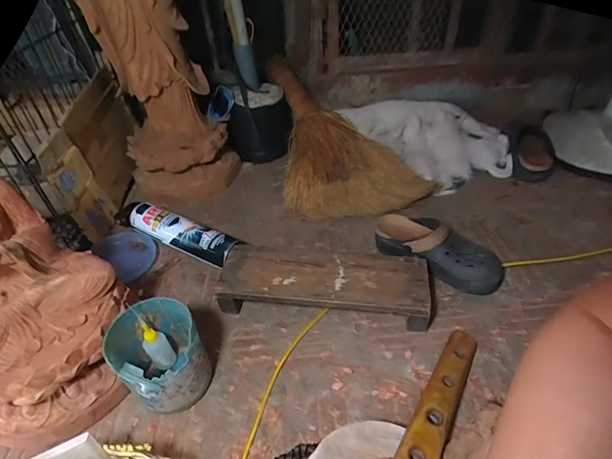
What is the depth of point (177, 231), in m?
0.721
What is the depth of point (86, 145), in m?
0.772
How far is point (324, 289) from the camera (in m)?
0.610
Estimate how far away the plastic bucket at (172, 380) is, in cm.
52.5
